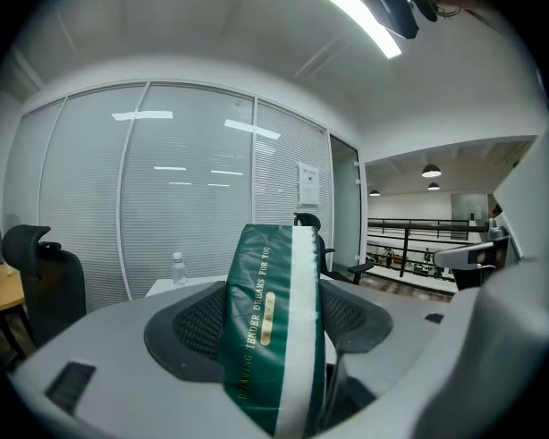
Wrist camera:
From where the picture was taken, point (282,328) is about 0.06 m away.
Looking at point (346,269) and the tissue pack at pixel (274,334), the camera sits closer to the tissue pack at pixel (274,334).
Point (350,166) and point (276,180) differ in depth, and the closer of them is point (276,180).
